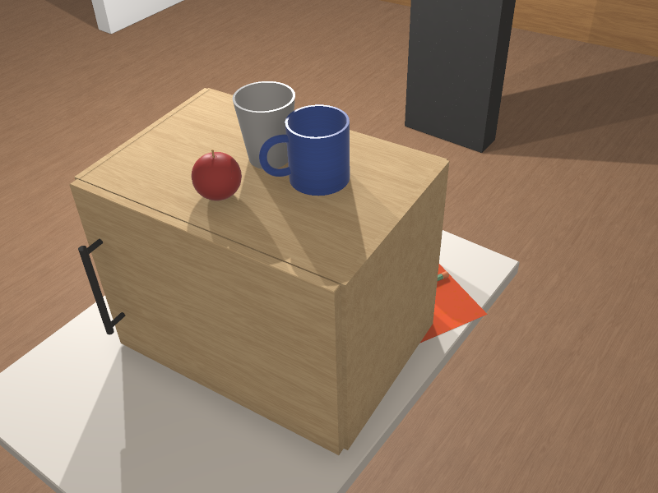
**Question:** Kindly provide the distance between the mug at (313, 155) and the surface at (353, 382). Answer in millimeters. Just the number.
**Answer:** 284

**Question:** Kindly provide the distance between the surface at (236, 356) and the cup at (264, 121). Answer in millimeters. Just the number.
**Answer:** 310

**Question:** Kindly provide the distance between the surface at (152, 251) and the surface at (183, 223). Answer in millimeters. Just the number.
**Answer:** 82

**Question:** Kindly provide the distance between the surface at (146, 352) and the surface at (37, 186). Answer in millimeters. Just the number.
**Answer:** 1804

**Question:** For this image, determine the depth of the surface at (286, 304). Answer in millimeters. Just the number.
**Answer:** 816

**Question:** Depth estimate for the mug at (313, 155), please. Answer in millimeters. Just the number.
**Answer:** 846

**Question:** Could you check if the surface at (353, 382) is closer to the camera than 400 millimetres? (yes/no)
**Answer:** no

**Question:** Compute the depth of the cup at (264, 121) in camera coordinates. Answer in millimeters. Just the number.
**Answer:** 871

